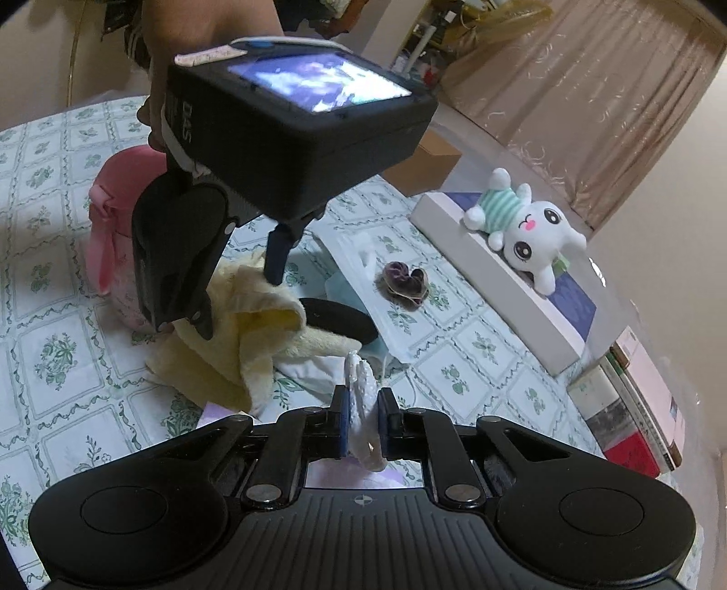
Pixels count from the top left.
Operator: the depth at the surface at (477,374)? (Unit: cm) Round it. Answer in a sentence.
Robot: The range from the camera to the surface at (477,374) is 39 cm.
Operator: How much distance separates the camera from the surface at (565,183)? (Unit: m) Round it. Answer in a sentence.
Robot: The estimated depth of the surface at (565,183) from the camera is 1.64 m.
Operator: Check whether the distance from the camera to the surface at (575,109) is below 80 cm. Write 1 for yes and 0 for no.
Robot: 0
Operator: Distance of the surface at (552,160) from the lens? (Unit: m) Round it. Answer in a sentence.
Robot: The range from the camera to the surface at (552,160) is 1.63 m.
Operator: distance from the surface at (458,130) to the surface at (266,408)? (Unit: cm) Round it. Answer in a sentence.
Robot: The segment joining the surface at (458,130) and the surface at (266,408) has a length of 168 cm.
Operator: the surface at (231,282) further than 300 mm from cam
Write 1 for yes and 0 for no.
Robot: 0
